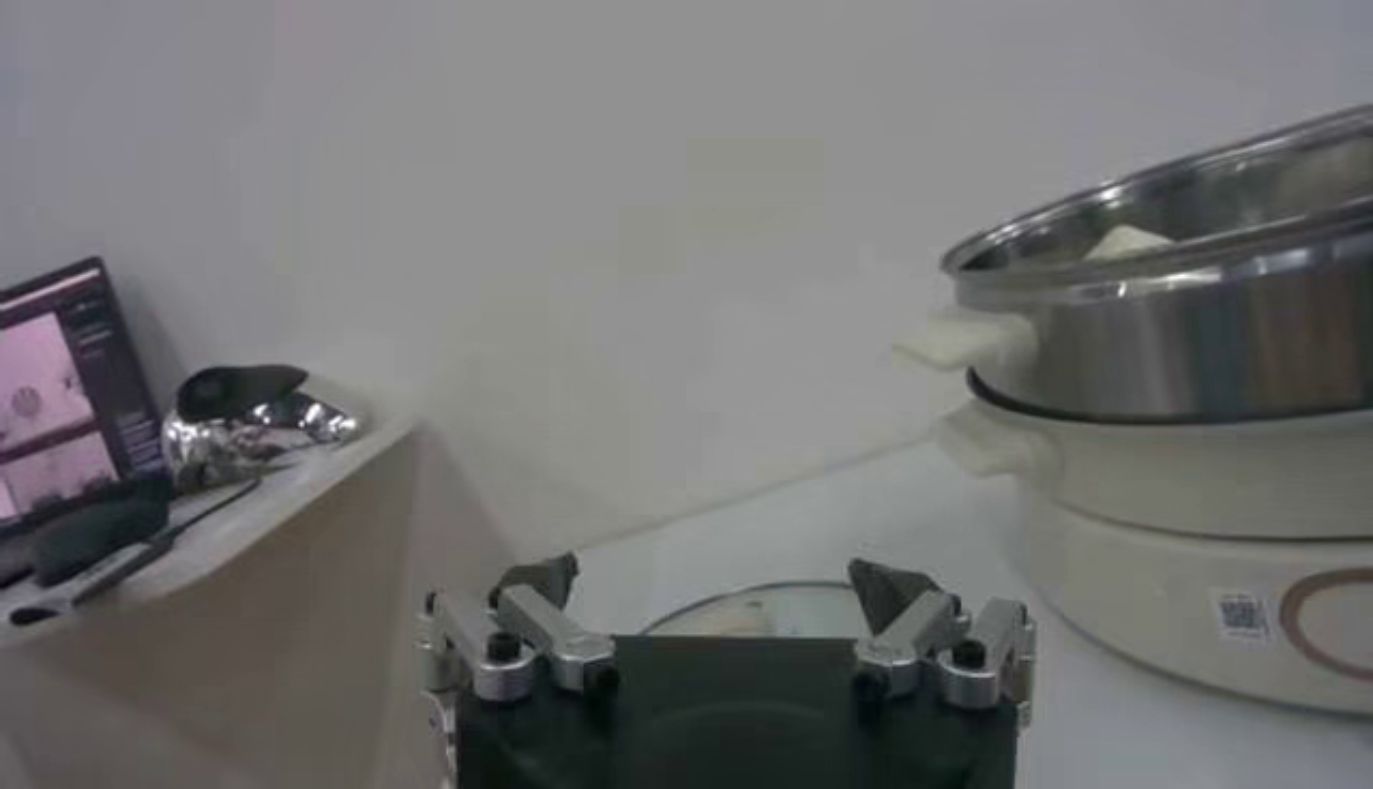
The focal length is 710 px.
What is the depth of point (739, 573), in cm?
61.7
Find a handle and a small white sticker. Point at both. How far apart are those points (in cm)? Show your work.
Handle: pixel (970, 337), depth ≈ 33.2 cm
Small white sticker: pixel (1241, 614), depth ≈ 29.5 cm
Gap across the image ≈ 15.6 cm
Depth gap = 33.2 - 29.5 = 3.7 cm
Distance = √(gap across the image² + depth gap²) = √(15.6² + 3.7²) = 16.0 cm
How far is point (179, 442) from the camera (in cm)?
68.0
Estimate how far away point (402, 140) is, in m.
0.681
